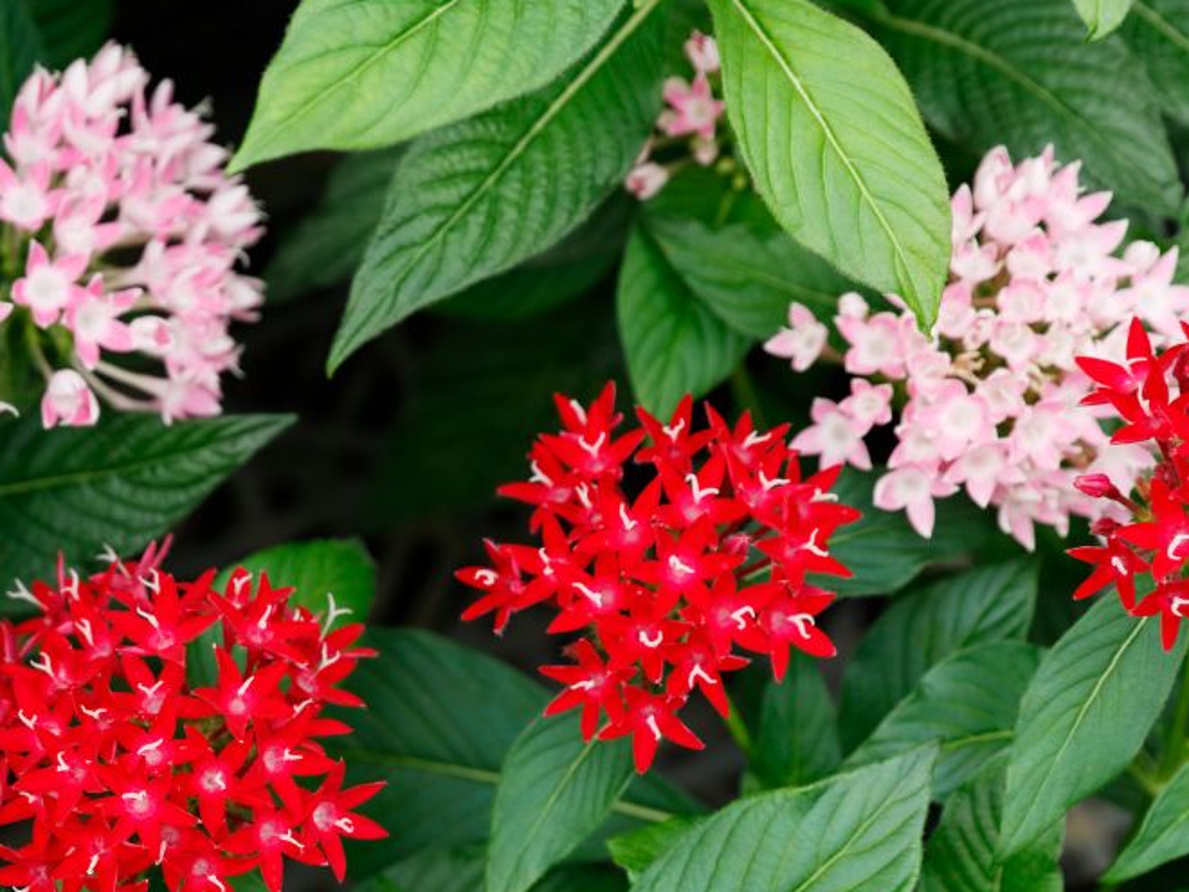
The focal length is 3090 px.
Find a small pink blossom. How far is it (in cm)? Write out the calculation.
Location: (127, 238)
Edge pixels: (83, 62), (170, 420)
Size in the image = √((170 − 83)² + (420 − 62)²) = 368 px
Real size ≈ 7.0 cm
Depth = focal length × real size ÷ size in the image = 3090 × 7.0 ÷ 368 = 58.8 cm
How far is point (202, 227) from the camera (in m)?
0.596
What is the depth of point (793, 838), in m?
0.543
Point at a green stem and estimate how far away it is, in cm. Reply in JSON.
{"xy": [1182, 703], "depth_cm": 60.7}
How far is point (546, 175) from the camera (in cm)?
58.7
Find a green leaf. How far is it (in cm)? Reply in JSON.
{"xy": [62, 498], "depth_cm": 61.1}
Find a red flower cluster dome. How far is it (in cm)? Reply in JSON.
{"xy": [155, 745], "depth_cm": 52.7}
